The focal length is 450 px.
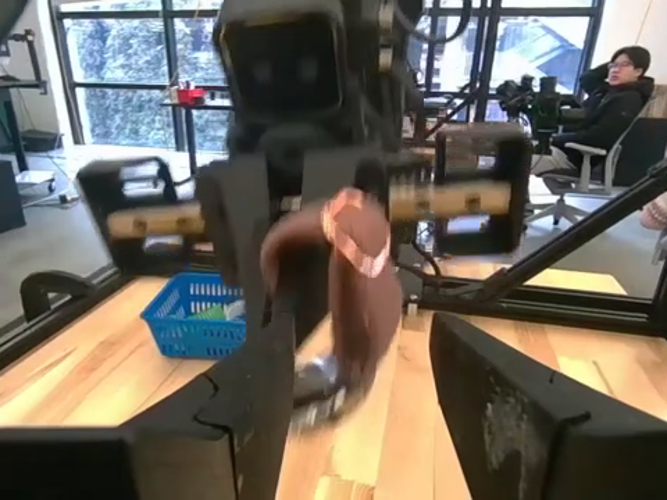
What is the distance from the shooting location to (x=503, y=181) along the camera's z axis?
0.18m

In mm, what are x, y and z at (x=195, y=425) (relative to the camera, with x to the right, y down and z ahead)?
(-18, 22, 57)

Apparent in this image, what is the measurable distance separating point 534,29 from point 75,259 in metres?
3.77

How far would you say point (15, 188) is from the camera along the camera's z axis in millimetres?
3204

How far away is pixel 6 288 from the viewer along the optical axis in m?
2.40

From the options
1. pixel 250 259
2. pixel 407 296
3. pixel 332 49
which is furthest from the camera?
pixel 407 296

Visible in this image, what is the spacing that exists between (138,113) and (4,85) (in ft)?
4.38

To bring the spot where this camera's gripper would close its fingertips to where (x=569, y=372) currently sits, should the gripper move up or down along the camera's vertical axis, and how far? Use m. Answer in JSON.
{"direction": "down", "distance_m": 0.112}

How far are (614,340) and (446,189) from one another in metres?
0.49

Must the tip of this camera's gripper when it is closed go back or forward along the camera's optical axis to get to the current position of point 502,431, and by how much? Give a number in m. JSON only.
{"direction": "back", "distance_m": 0.037}

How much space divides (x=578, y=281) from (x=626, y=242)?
2.72 m

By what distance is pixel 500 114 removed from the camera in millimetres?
2146

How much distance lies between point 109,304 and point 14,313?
2.04 m

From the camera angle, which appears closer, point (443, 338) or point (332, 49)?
point (443, 338)

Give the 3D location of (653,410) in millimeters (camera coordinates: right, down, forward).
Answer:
(309, 155, 434)

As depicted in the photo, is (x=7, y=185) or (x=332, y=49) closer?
(x=332, y=49)

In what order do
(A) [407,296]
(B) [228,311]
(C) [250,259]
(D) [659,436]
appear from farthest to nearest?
(A) [407,296] > (B) [228,311] > (C) [250,259] > (D) [659,436]

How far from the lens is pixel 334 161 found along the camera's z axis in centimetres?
16.5

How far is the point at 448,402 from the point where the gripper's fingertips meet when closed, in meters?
0.03

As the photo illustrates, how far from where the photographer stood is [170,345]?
0.49 m

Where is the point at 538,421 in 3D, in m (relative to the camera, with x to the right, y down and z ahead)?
(0.029, 0.024, 0.063)

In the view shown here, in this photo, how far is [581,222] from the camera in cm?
53.1

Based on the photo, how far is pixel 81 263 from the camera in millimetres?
2728

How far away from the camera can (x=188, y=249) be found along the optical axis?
20.3cm

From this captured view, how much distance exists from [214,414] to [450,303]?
1.869 ft

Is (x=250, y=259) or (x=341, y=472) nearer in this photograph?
(x=250, y=259)

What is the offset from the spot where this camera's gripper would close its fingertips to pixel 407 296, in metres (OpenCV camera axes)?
(0.090, 0.042, 0.492)
